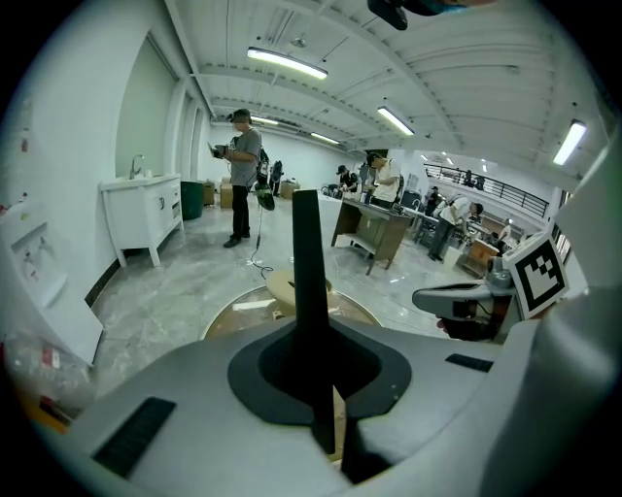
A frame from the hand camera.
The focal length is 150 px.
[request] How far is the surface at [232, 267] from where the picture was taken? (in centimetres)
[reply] Roughly 131.1 centimetres
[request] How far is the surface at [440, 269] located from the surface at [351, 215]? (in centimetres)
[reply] Roughly 209.1 centimetres
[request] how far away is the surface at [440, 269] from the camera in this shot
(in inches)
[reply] Roughly 88.5 inches
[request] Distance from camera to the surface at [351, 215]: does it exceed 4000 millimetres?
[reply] No
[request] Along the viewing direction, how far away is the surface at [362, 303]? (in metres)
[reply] Roughly 1.212 metres
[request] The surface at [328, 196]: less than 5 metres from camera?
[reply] Yes
